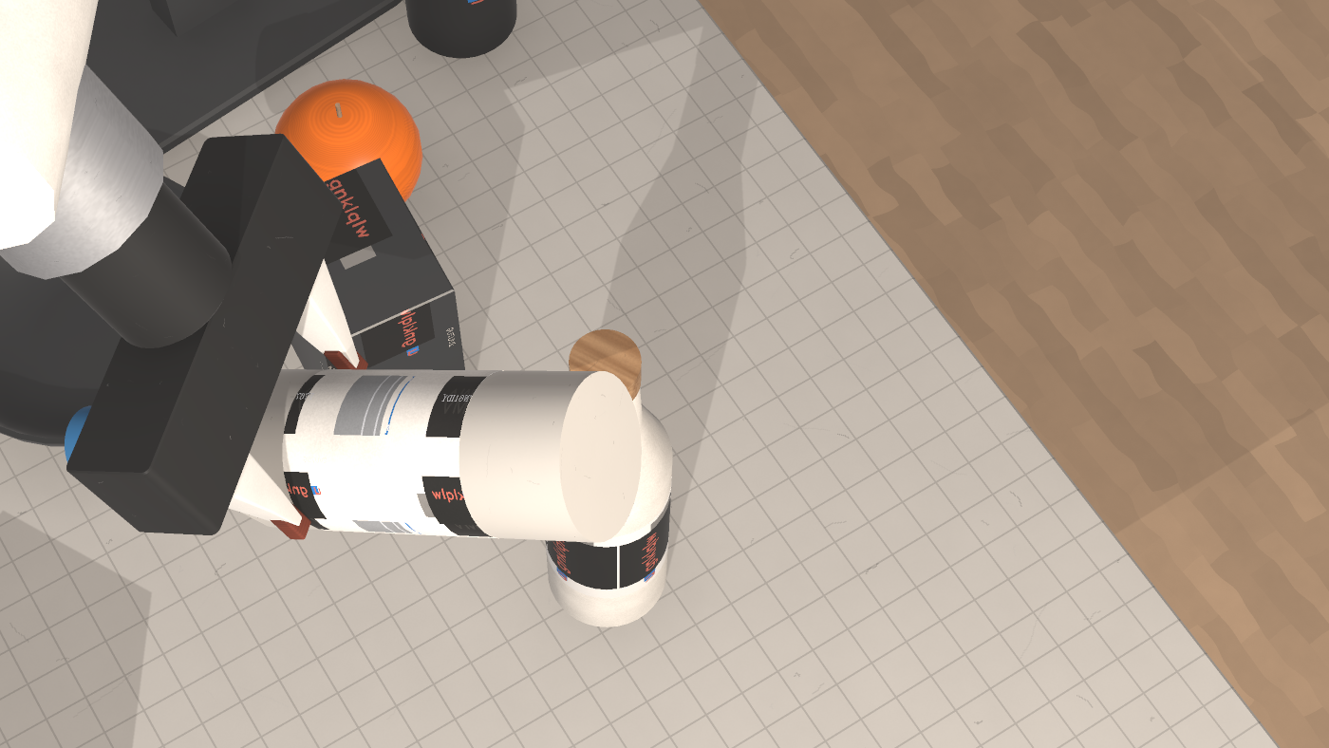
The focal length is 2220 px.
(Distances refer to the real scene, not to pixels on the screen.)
Between the spot at x=906, y=121 and the spot at x=618, y=553, the distance is 105 centimeters.
From the viewpoint of this photo, the bottle at x=450, y=452 is 77 centimeters away.
Along the camera's viewing axis, the spot at x=906, y=121 is 200 centimeters out.
In the real scene, the spot at x=343, y=87 and the bottle at x=450, y=452 are separated by 45 centimeters, point to point.
